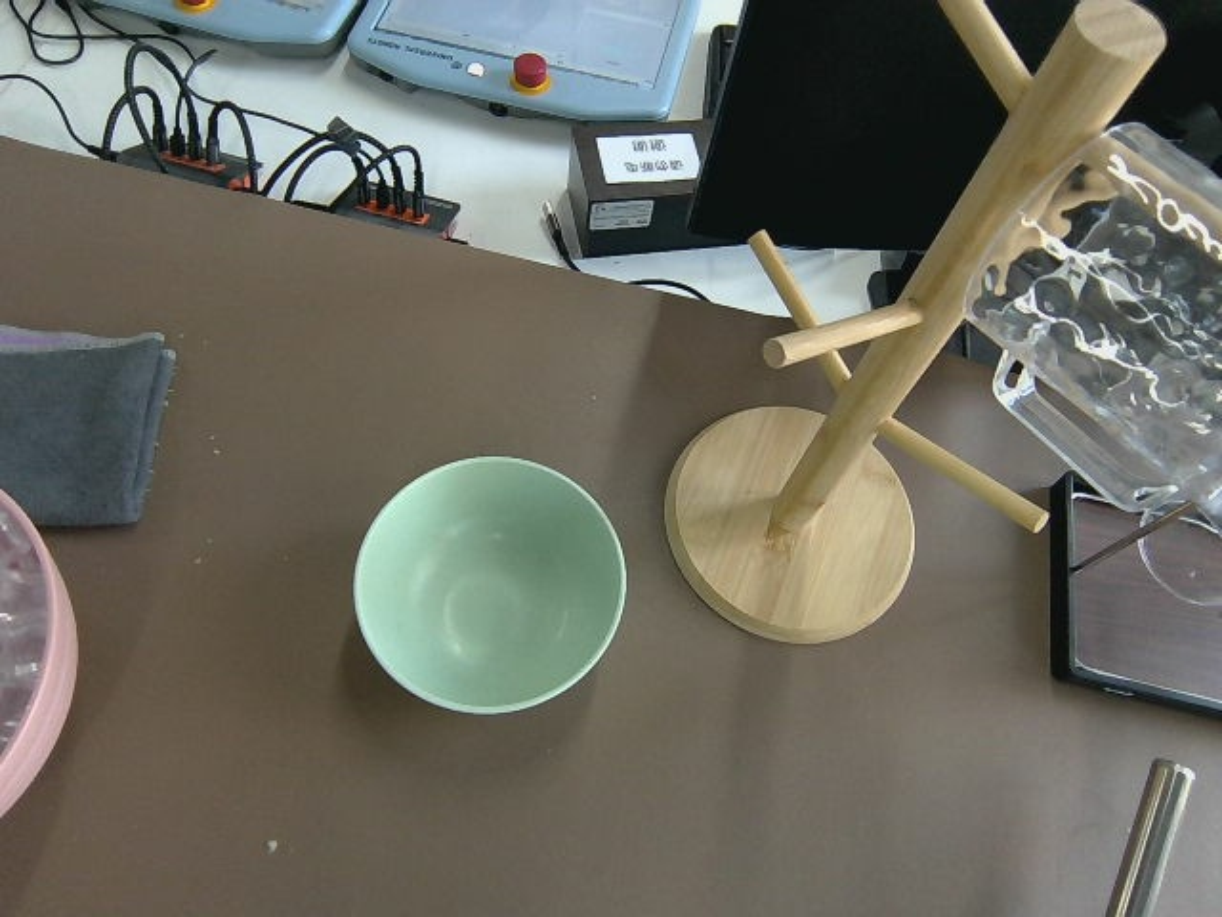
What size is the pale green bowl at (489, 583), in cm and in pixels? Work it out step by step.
Actual size ≈ 13.4 cm
Edges: (354, 584), (625, 584)
Size in pixels = 625 − 354 = 271 px
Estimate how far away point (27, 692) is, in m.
0.375
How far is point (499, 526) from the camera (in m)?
0.486
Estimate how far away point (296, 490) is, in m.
0.514
